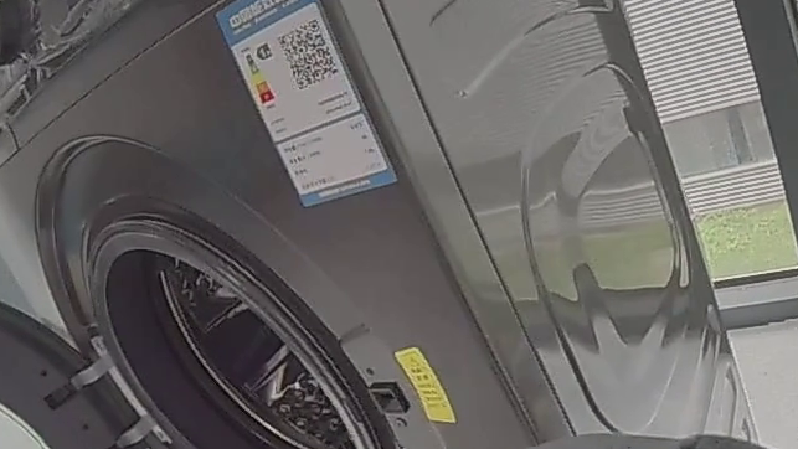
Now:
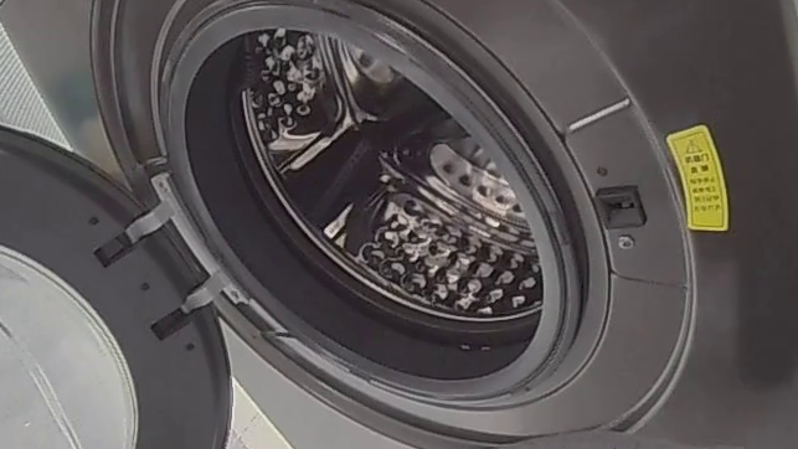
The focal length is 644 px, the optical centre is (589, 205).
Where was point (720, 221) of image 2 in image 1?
[448, 415]
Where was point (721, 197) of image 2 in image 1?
[444, 398]
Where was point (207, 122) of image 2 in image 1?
[128, 300]
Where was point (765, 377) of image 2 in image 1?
out of view
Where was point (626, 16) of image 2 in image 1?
[348, 270]
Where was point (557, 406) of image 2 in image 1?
out of view
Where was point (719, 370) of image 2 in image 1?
out of view
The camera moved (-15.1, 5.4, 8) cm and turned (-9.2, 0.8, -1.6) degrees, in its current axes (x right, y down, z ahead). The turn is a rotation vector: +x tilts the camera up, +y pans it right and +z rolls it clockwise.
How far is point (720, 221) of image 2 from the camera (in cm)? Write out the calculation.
In image 1: (448, 415)
Lens distortion: too large to triangulate
Depth by eye: about 29.8 cm
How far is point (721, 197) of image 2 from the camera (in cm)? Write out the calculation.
In image 1: (444, 398)
Lens distortion: small
Corrected for the turn = (444, 398) rotated by (9.2, -0.8, 1.6) degrees = (436, 286)
Shift in x = 436 - 721 = -285 px
Pixels from centre = 436 - 589 = -153 px
Depth = (focal length * move right - pixels from centre * move ahead) / shift = (644 * (-15.1) - (-153) * 8) / (-285) = (-9724.4 - (-1224)) / (-285) = -8500.4 / (-285) = 29.8 cm
